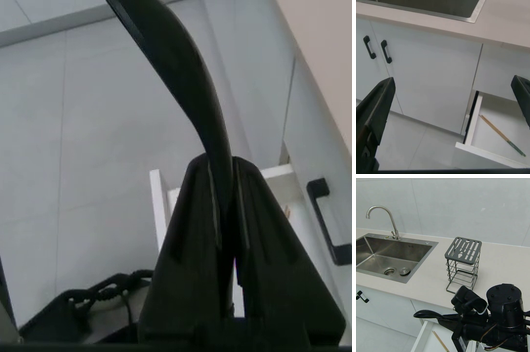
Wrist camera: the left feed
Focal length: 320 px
which one is more distant the surface at (59, 230) or the surface at (22, 45)
The surface at (22, 45).
which one is more distant the surface at (127, 257) or the surface at (38, 160)
The surface at (38, 160).
which one is more distant the surface at (13, 163) or the surface at (52, 53)
The surface at (52, 53).
How far away does the surface at (89, 88) sit from the point where this was shot?
1.49 metres.
dist the surface at (52, 53) to the surface at (127, 257)?
1.19 metres.
Estimate the distance that separates the surface at (59, 230) and the surface at (22, 45).
1.16 metres.
Please give distance of the surface at (89, 88) from the surface at (13, 163).
0.47 metres.
